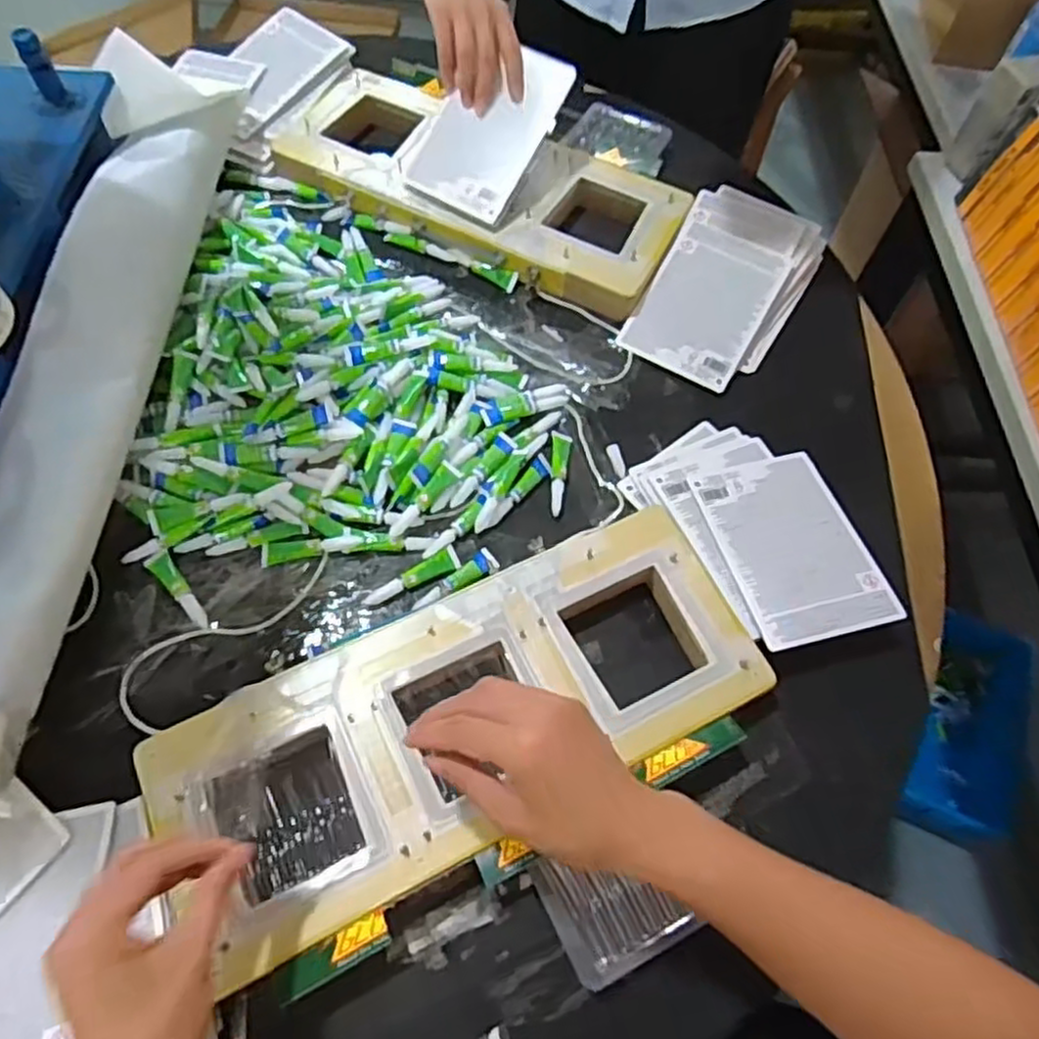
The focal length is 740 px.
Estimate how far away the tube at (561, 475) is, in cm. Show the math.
Edges: (563, 434), (553, 517)
Real span ≈ 7.4 cm
Apparent span = √((563 − 553)² + (517 − 434)²) = 84 px
Distance from the camera = focal length × real span ÷ apparent span = 740 × 7.4 ÷ 84 = 65.2 cm
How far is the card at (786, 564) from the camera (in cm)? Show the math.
Edges: (753, 462), (838, 637)
Real span ≈ 15.9 cm
Apparent span = √((838 − 753)² + (637 − 462)²) = 195 px
Distance from the camera = focal length × real span ÷ apparent span = 740 × 15.9 ÷ 195 = 60.3 cm
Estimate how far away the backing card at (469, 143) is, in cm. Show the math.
Edges: (531, 49), (441, 205)
Real span ≈ 18.1 cm
Apparent span = √((531 − 441)² + (205 − 49)²) = 180 px
Distance from the camera = focal length × real span ÷ apparent span = 740 × 18.1 ÷ 180 = 74.4 cm
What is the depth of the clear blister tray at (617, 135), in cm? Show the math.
Edges: (567, 131), (662, 165)
Real span ≈ 11.4 cm
Apparent span = √((662 − 567)² + (165 − 131)²) = 101 px
Distance from the camera = focal length × real span ÷ apparent span = 740 × 11.4 ÷ 101 = 83.5 cm
